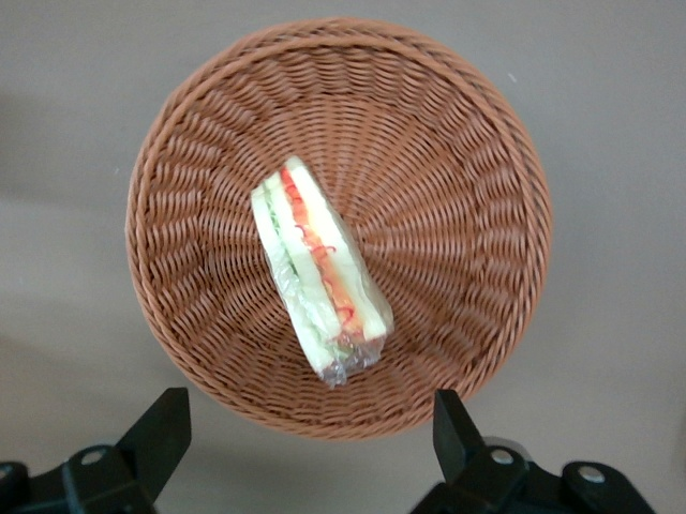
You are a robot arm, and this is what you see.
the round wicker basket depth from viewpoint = 31 centimetres
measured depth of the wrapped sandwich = 24 centimetres
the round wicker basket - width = 29 centimetres
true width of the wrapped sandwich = 5 centimetres
